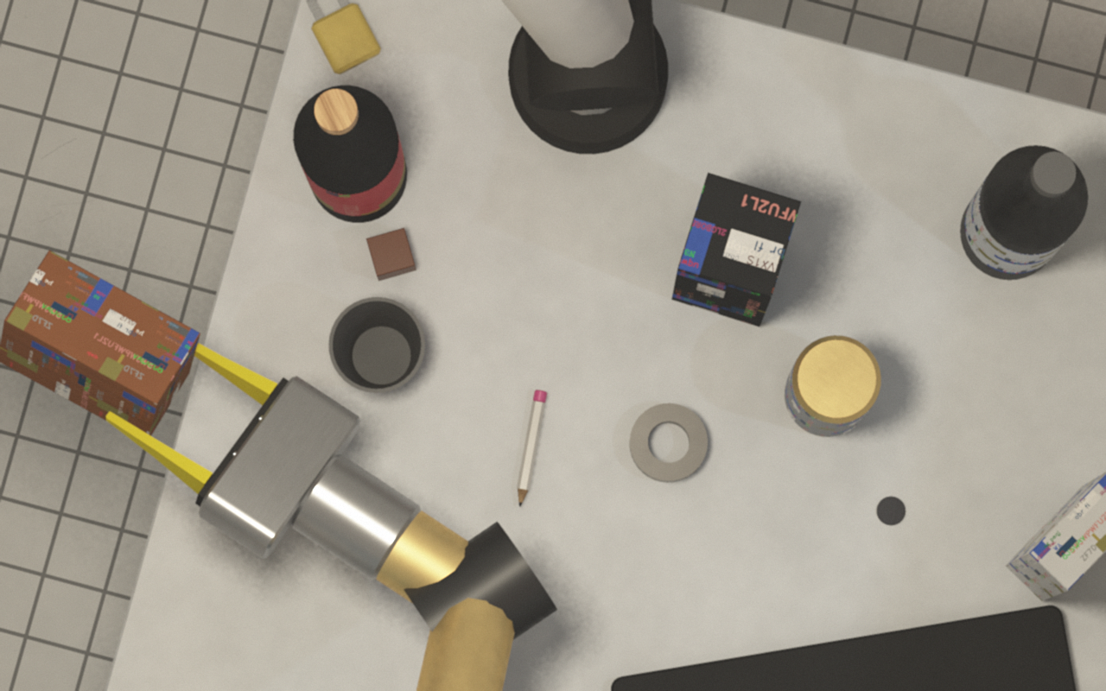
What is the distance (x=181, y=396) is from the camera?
3833 mm

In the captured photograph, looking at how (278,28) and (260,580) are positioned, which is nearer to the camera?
(260,580)

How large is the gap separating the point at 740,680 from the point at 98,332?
56.8 centimetres

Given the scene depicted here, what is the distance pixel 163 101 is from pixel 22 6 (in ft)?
0.539

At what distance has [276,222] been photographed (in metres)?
3.154

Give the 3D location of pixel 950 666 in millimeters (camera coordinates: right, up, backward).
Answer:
(303, -245, -3101)

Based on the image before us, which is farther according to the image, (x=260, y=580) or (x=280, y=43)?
(x=280, y=43)

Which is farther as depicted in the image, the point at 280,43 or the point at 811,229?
the point at 280,43

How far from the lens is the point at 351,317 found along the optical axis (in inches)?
121.41

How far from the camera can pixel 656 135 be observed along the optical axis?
3.159 metres

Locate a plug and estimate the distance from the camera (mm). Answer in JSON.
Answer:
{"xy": [344, 36], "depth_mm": 3156}

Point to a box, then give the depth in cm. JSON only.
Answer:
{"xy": [97, 345], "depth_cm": 291.5}

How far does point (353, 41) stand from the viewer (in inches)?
124.23

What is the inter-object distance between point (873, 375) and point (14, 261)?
3.685ft

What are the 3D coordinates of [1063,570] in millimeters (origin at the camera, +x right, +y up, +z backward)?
(371, -163, -2953)

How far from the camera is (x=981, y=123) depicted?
10.364ft

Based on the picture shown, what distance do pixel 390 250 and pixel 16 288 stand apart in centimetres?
82.0

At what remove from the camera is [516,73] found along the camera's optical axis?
3.130 m

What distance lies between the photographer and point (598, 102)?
9.783ft
